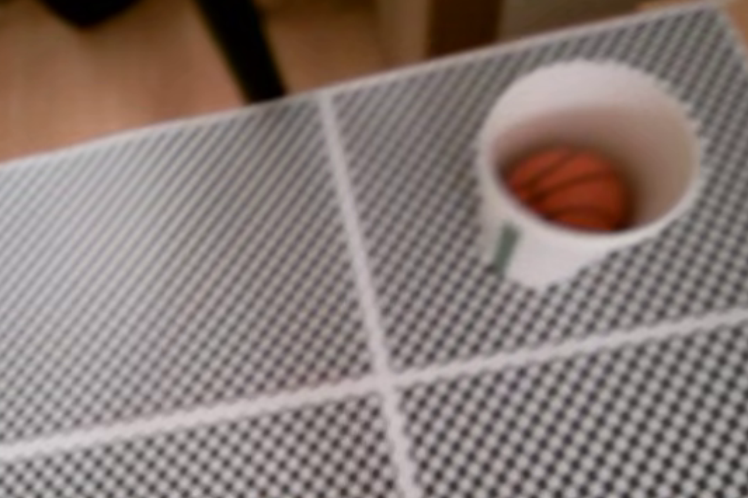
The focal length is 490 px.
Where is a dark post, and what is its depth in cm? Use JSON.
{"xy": [228, 18], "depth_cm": 29.1}
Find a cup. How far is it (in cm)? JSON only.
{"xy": [550, 250], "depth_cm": 23.7}
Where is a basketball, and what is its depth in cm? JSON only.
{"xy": [571, 188], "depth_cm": 26.3}
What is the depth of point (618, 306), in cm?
28.6
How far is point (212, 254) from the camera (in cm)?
32.0
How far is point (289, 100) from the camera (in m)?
0.34
